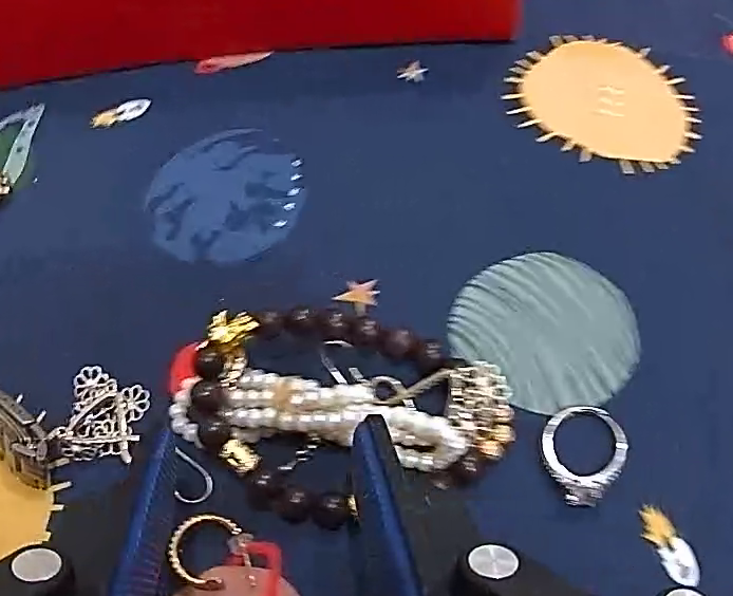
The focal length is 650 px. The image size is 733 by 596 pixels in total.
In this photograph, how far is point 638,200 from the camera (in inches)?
7.30

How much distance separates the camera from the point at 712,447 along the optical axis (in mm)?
142

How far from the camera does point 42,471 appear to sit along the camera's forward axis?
142 mm

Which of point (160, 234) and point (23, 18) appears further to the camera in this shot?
point (23, 18)

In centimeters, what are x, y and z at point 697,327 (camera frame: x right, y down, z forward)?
(9.0, 0.8, 16.1)

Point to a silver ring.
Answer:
(584, 451)

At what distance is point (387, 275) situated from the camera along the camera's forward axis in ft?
0.58

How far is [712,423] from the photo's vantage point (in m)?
0.15

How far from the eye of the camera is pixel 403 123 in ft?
0.68

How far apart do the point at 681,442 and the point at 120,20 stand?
228 mm

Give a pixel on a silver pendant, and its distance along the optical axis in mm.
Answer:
(105, 414), 156 mm

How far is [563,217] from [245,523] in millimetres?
120

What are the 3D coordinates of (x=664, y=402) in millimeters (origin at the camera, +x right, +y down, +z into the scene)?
(75, 26, 150)

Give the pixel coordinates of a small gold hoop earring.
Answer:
[204, 552]

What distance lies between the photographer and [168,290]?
17.7cm

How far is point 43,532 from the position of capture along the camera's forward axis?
13.8 cm

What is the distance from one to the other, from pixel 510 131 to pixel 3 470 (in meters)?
0.18

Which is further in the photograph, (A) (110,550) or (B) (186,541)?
(B) (186,541)

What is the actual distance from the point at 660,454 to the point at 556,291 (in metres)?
0.05

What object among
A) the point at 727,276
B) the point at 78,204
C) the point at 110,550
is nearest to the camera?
the point at 110,550
